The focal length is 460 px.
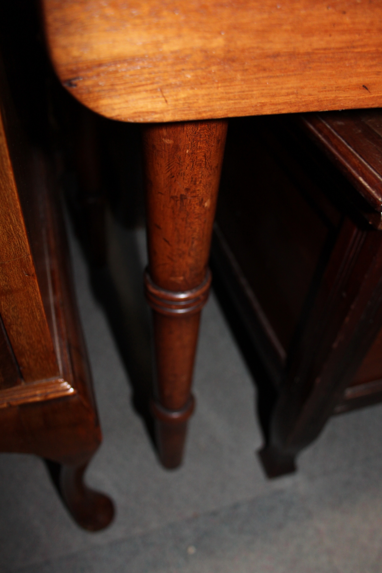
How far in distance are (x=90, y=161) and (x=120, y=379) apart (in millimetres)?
496

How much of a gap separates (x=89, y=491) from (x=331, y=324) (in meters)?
0.49

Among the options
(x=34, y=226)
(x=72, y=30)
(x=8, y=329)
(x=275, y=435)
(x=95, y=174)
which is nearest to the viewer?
(x=72, y=30)

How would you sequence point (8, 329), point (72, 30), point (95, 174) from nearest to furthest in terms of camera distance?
point (72, 30) → point (8, 329) → point (95, 174)

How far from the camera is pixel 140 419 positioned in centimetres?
98

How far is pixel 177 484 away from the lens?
90 cm

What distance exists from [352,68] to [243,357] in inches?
33.3

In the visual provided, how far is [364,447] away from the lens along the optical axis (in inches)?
38.1

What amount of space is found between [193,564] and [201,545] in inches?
1.4

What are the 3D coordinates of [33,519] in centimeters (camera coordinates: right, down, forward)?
(-29, 43, 84)

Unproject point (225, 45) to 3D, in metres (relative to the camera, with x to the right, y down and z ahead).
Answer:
(0.02, -0.15, 0.29)

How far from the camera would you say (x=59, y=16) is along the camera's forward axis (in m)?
0.26

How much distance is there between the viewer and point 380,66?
0.34 meters

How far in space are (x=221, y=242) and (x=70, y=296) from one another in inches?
15.9

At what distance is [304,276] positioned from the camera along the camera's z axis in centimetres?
64

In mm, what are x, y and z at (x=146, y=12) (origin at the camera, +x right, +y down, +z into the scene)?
(-26, -159, 266)

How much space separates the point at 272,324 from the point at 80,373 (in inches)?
15.1

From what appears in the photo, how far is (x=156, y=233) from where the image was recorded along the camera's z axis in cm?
44

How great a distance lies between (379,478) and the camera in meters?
0.92

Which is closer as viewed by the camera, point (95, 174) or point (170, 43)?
point (170, 43)

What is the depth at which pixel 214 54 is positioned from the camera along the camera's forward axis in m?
0.29

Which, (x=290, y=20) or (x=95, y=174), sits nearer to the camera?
(x=290, y=20)

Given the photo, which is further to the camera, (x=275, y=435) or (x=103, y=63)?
(x=275, y=435)
